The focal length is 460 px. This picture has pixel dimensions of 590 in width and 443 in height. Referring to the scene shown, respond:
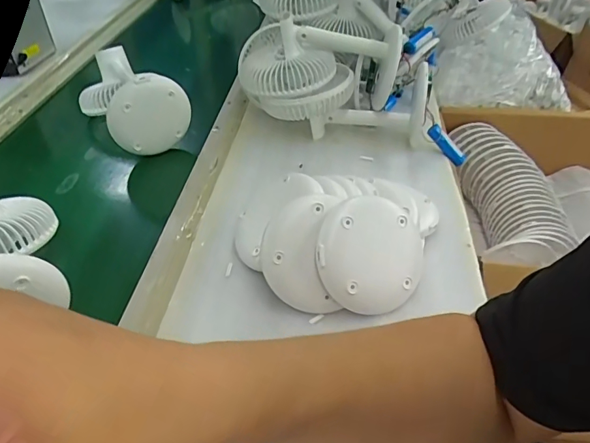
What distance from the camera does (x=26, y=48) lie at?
812mm

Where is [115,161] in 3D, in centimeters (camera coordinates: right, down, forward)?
(-29.2, -9.8, 74.4)

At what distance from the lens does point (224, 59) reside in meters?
1.50

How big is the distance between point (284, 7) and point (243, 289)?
462 millimetres

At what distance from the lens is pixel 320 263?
0.41m

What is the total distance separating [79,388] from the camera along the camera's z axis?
0.14 m

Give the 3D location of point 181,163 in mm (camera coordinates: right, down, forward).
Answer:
(-169, -87, 683)

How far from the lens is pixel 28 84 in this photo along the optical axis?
77.1 cm

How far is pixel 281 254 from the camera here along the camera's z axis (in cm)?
41.4

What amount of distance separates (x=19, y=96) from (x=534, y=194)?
0.83 meters

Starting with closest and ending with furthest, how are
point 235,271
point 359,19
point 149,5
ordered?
point 235,271 → point 359,19 → point 149,5

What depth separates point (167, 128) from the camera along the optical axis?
62.8cm

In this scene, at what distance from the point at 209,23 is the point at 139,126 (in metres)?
0.89

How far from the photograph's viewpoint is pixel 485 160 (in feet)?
2.40

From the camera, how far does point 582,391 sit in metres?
0.27

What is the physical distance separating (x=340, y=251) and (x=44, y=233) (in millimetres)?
314

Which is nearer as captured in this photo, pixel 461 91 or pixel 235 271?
pixel 235 271

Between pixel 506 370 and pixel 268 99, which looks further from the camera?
pixel 268 99

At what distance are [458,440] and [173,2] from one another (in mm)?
1325

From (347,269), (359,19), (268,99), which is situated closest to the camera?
(347,269)

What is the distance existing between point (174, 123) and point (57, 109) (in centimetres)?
31.8

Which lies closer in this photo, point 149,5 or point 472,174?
point 472,174

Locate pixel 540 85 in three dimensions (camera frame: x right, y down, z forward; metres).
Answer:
(0.419, -0.232, 0.781)
